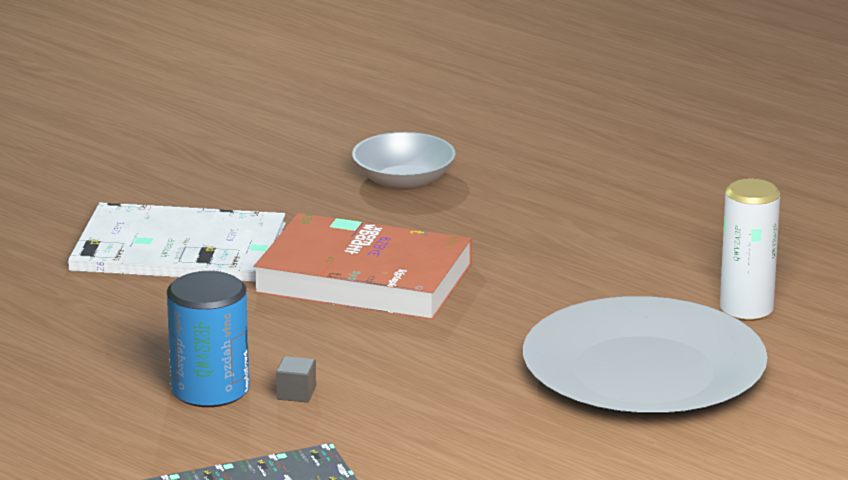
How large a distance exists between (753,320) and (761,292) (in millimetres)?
33

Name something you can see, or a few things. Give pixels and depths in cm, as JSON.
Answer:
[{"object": "bowl", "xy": [403, 159], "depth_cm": 319.0}, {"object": "book", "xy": [174, 240], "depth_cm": 300.1}]

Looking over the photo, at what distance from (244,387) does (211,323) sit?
0.281 ft

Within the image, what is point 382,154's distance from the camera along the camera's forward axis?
3.187 metres

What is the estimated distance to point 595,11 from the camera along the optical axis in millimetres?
3606

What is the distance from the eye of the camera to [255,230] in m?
3.022

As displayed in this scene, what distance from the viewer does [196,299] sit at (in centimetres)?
266.8

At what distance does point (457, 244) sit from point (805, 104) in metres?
0.588

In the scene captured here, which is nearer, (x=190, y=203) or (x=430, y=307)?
(x=430, y=307)

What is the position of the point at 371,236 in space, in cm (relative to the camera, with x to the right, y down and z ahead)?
(-5.4, -0.4, 296.8)

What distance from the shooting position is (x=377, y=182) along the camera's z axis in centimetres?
312.6

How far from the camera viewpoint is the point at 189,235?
9.880 ft

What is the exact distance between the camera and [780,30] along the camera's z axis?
3.549 m

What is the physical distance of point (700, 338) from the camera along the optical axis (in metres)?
2.815

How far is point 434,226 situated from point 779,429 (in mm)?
532

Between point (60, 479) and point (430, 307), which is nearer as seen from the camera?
point (60, 479)

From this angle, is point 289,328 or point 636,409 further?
point 289,328

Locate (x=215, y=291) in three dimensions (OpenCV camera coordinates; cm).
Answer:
(-19.3, 4.8, 268.2)
